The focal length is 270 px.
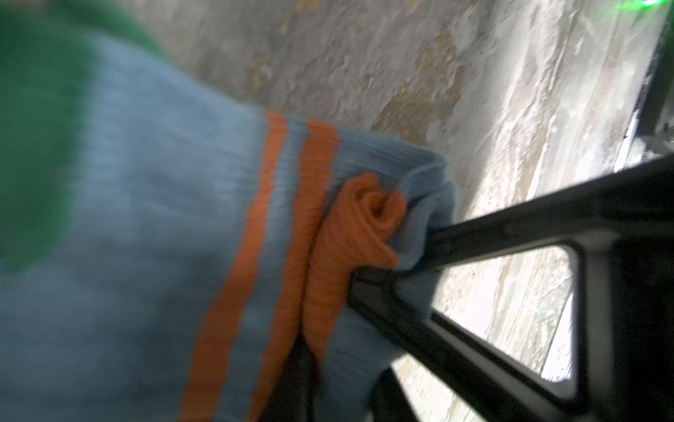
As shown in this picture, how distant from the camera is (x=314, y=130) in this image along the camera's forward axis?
8.2 centimetres

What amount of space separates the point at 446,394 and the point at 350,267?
4.91 inches

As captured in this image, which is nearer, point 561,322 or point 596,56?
point 596,56

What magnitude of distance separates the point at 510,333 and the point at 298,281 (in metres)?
0.163

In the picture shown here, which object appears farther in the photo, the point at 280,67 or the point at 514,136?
the point at 514,136

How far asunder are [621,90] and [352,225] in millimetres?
222

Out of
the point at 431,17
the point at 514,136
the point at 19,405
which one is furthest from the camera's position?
the point at 514,136

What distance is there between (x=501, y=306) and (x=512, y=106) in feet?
0.355

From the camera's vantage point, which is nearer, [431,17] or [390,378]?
[390,378]

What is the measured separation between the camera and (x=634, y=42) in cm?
16.8

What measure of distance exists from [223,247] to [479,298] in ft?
0.456

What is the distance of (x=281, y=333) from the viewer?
84 mm

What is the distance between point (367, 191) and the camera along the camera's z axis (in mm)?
86

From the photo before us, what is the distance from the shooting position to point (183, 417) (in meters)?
0.083

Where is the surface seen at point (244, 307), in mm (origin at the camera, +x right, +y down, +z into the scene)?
(-28, 27, 82)

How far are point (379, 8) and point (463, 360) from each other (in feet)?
0.326

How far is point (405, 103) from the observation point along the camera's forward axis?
99mm

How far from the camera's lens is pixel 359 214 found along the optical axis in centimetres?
8.0

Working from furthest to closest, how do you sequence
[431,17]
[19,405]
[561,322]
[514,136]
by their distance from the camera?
1. [561,322]
2. [514,136]
3. [431,17]
4. [19,405]

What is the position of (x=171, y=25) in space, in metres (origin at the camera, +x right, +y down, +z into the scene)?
(-0.040, -0.042, 0.064)

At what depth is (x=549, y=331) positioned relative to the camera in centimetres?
20.2

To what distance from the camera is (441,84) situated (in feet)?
0.343

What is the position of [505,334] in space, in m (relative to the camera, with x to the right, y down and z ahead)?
(0.107, 0.073, 0.173)
